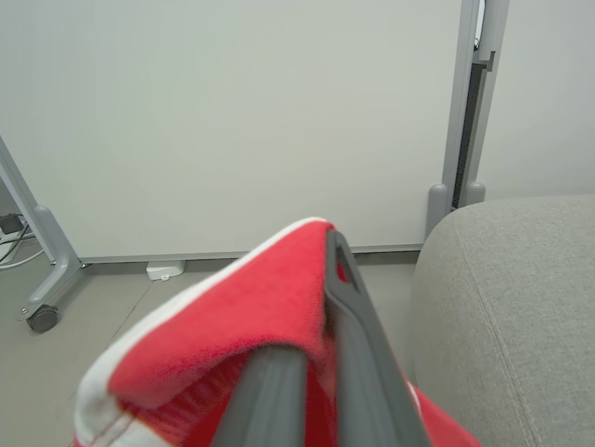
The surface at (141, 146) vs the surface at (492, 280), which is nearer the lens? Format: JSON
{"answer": "surface at (492, 280)"}
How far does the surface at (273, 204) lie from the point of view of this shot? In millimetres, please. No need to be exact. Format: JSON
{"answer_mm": 769}
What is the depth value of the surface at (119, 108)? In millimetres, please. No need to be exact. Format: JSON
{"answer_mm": 682}
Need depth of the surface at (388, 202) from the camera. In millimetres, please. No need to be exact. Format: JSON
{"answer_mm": 734}
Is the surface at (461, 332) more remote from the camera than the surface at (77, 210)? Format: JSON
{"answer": false}
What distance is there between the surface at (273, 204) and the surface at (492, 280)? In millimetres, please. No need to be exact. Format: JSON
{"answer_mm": 529}
